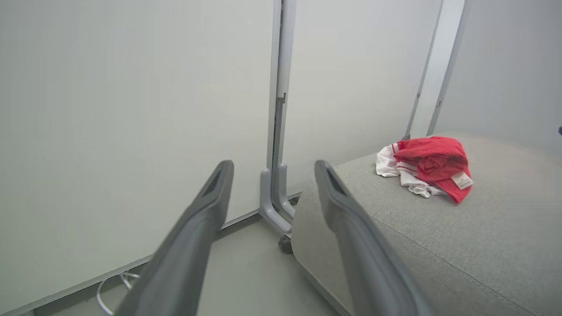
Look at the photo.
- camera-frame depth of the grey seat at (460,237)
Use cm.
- Approximately 33.1 cm.
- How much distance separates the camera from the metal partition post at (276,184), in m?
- It's about 0.835 m away.
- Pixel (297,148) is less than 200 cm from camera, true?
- Yes.
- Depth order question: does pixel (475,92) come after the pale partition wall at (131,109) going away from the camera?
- Yes.
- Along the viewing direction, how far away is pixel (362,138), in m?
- Estimated at 1.121 m.
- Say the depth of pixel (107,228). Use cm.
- Maybe 50.1 cm.
